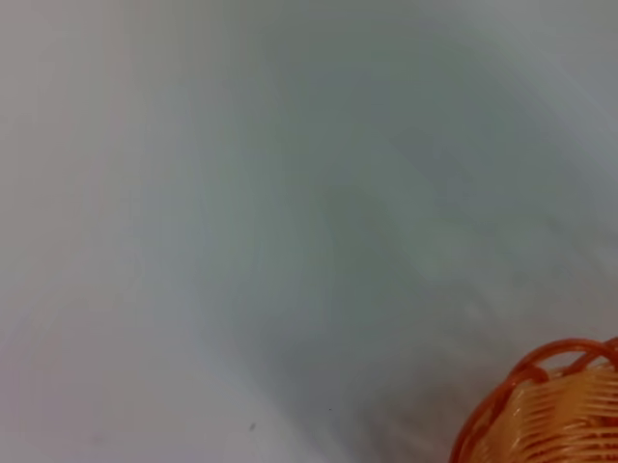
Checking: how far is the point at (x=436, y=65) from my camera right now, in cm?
28.5 centimeters.
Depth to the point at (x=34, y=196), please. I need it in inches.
Maybe 9.6 inches.
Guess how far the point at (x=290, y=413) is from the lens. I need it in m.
0.227 meters or so.
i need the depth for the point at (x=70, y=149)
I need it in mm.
That's 250 millimeters.
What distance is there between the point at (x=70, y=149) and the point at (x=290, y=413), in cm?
Around 14.2 centimeters.
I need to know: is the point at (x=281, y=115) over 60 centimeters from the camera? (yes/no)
no
